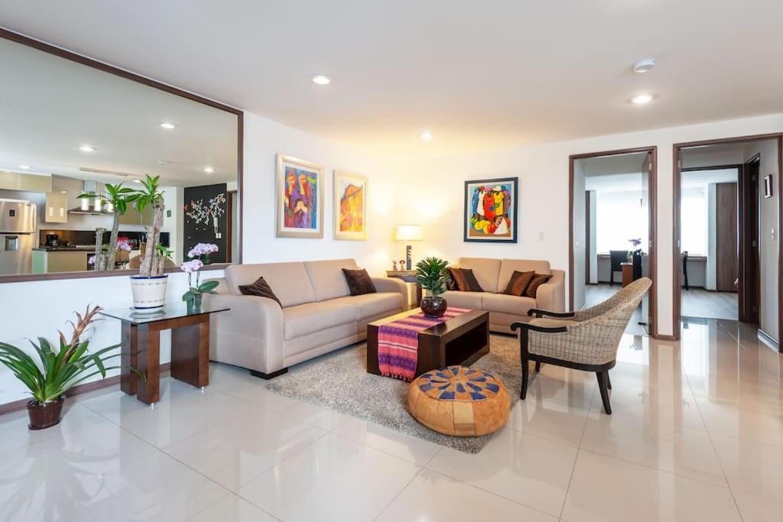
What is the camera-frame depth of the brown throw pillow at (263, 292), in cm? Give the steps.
Edges: (238, 288), (280, 301)
True size parallel to the image plane: about 38.8 cm
Size in pixels = sqrt((280 - 238)^2 + (301 - 288)^2) = 44 px
Focal length: about 380 px
Distance = focal length * true size / size in pixels = 380 * 38.8 / 44 = 335.1 cm
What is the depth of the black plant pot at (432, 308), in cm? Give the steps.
Edges: (420, 307), (447, 307)
True size parallel to the image plane: about 23.5 cm
Size in pixels = 447 - 420 = 27 px
Distance = focal length * true size / size in pixels = 380 * 23.5 / 27 = 330.7 cm
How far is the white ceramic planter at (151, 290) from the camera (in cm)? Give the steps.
Edges: (131, 292), (166, 292)
True size parallel to the image plane: about 24.4 cm
Size in pixels = 166 - 131 = 35 px
Distance = focal length * true size / size in pixels = 380 * 24.4 / 35 = 264.9 cm
